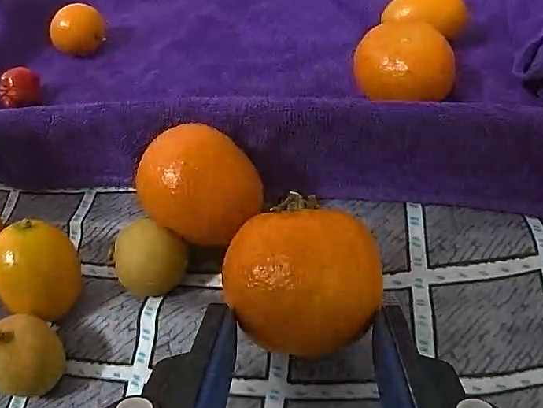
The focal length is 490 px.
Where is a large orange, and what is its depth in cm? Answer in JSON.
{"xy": [197, 183], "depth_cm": 13.9}
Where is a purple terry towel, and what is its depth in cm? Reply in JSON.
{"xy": [236, 31], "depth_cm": 25.3}
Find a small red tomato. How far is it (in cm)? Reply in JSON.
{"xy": [17, 84], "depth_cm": 21.3}
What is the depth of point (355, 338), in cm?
11.6
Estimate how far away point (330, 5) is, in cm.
26.1
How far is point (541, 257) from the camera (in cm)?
14.3
